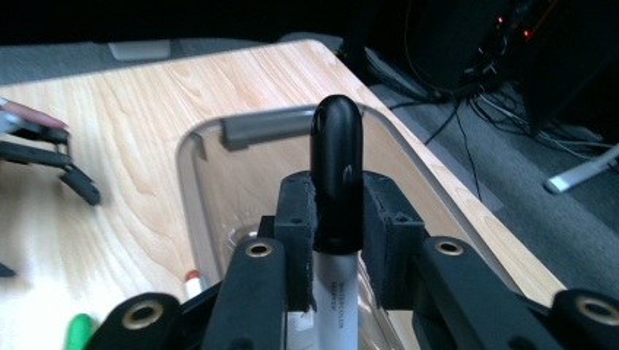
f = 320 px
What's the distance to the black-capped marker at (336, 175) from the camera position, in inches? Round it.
4 in.
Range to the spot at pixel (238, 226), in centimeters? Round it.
32 cm.
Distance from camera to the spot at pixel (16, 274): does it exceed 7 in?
Yes.
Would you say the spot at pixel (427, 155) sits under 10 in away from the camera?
No.
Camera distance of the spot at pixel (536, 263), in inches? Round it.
14 in.
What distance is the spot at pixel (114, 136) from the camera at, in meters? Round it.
0.36 m.
